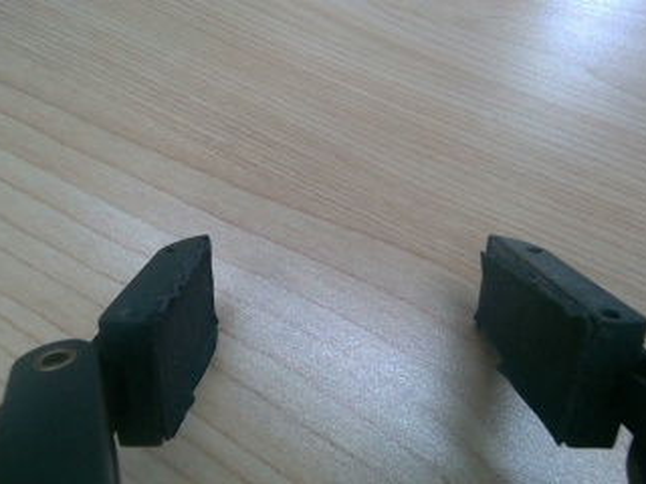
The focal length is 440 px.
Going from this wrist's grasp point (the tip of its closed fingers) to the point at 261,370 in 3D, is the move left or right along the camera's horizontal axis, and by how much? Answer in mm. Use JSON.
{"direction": "left", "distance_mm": 20}

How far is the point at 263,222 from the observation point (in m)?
0.121

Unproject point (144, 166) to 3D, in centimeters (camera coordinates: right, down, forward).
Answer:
(-5.4, -2.3, 13.0)

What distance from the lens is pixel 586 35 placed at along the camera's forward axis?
0.536 feet

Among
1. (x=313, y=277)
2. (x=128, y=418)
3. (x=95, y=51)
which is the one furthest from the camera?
(x=95, y=51)

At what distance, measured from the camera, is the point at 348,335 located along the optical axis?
106 mm

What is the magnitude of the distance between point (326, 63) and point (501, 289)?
4.14 inches

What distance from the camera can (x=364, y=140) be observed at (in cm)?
13.7

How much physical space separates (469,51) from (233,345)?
0.429ft

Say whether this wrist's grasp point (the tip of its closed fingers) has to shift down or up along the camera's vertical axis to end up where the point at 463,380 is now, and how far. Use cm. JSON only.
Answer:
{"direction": "down", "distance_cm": 2.5}

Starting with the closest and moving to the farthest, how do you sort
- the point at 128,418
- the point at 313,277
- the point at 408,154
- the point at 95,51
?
the point at 128,418 → the point at 313,277 → the point at 408,154 → the point at 95,51

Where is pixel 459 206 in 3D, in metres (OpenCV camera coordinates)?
(0.038, -0.010, 0.125)

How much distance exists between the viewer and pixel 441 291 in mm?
112

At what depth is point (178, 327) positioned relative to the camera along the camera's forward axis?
67mm

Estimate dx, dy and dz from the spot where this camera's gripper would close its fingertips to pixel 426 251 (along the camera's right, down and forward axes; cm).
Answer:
(2.2, -0.4, 0.5)

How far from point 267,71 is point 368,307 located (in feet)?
0.301

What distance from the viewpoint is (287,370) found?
0.333 ft

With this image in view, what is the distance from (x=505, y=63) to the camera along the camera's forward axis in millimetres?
155

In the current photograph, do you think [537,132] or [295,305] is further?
[537,132]

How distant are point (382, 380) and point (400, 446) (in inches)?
0.56

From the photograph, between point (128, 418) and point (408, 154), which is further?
point (408, 154)

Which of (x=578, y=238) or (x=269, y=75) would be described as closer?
(x=578, y=238)

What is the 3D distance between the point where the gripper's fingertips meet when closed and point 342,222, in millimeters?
15

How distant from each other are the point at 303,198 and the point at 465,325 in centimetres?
5.5

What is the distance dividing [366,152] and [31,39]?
0.440 ft

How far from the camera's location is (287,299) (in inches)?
4.34

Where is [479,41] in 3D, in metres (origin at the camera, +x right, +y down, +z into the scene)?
(0.057, -0.074, 0.161)
